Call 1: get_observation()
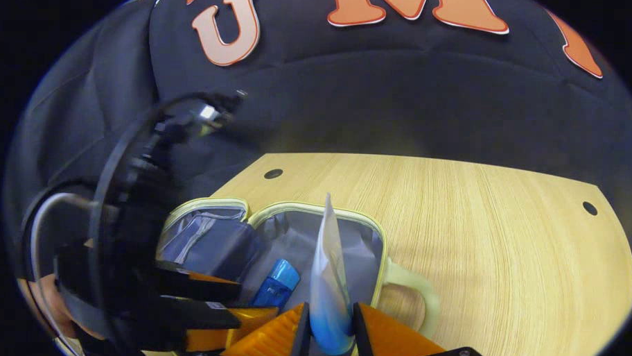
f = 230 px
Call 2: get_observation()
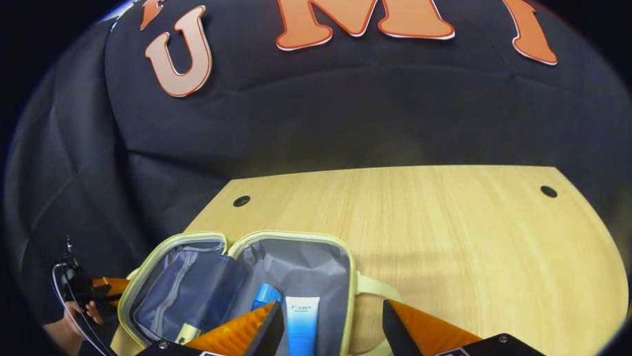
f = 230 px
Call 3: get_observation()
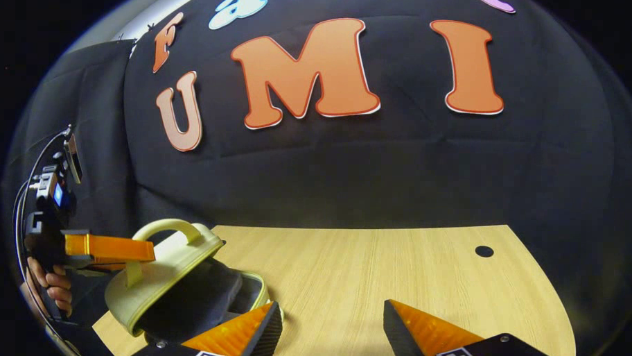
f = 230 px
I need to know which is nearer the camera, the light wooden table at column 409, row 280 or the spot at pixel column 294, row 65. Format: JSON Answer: {"answer": "light wooden table at column 409, row 280"}
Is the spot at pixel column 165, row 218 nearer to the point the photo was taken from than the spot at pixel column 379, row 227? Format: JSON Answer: {"answer": false}
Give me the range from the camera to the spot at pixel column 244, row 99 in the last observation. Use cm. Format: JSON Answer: {"answer_cm": 57.5}
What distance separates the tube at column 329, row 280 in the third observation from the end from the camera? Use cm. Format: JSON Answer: {"answer_cm": 10.6}
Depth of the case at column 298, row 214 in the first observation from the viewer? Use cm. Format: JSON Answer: {"answer_cm": 33.5}
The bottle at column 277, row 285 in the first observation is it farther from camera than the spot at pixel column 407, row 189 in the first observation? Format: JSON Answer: {"answer": false}
